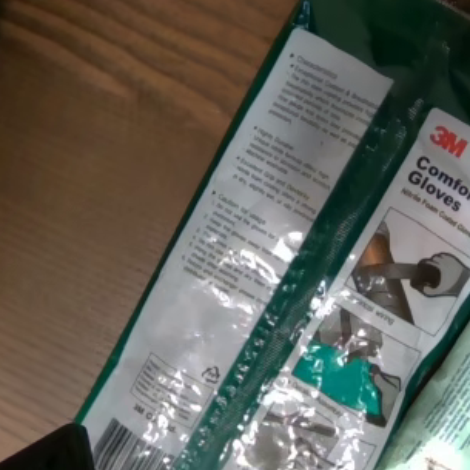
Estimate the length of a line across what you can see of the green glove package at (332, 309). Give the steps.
Physical span ≈ 12.8 cm
Edges: (185, 217), (428, 369)
Apparent span = √((428 − 185)² + (369 − 217)²) = 287 px
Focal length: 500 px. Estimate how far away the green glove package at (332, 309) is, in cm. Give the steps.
Distance = focal length × physical span ÷ apparent span = 500 × 12.8 ÷ 287 = 22.3 cm
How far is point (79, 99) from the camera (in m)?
0.231
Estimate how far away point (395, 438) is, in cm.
22.9
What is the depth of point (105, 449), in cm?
23.7
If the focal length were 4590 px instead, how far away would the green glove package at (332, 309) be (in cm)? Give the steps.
Distance = focal length × physical span ÷ apparent span = 4590 × 12.8 ÷ 287 = 204.7 cm
